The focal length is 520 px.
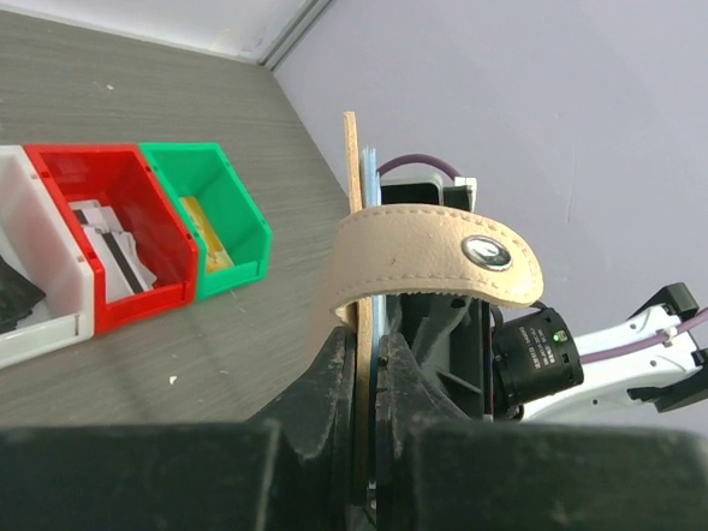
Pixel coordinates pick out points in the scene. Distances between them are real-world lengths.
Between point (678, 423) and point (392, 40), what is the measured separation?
2.597 ft

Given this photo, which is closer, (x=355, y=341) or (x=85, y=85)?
(x=355, y=341)

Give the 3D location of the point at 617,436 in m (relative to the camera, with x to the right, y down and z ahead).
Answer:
(0.017, 0.011, 0.033)

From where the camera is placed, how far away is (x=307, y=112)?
1051 millimetres

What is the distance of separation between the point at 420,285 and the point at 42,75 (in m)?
0.709

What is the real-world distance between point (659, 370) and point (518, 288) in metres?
0.380

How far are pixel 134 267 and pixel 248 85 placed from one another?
20.15 inches

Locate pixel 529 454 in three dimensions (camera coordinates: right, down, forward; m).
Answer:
(0.011, 0.012, 0.032)

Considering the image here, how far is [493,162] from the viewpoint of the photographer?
867 millimetres

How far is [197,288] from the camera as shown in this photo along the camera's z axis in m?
0.583

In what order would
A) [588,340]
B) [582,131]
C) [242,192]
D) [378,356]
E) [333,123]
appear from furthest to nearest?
1. [333,123]
2. [582,131]
3. [242,192]
4. [588,340]
5. [378,356]

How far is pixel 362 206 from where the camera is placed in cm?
15.1

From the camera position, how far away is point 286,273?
0.766 m

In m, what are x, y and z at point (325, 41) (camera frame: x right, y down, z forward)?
(-0.055, -0.430, 1.007)

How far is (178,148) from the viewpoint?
2.052 feet

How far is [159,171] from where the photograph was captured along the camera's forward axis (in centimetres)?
58.3

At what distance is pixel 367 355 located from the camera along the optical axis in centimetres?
11.8

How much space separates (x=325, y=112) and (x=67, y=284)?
2.208ft

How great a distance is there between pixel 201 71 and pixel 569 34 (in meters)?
0.592

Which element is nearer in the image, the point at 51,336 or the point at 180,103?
the point at 51,336

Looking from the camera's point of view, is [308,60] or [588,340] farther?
[308,60]

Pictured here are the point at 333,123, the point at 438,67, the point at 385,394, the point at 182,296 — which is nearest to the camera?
the point at 385,394

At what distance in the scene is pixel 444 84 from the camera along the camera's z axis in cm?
89.3
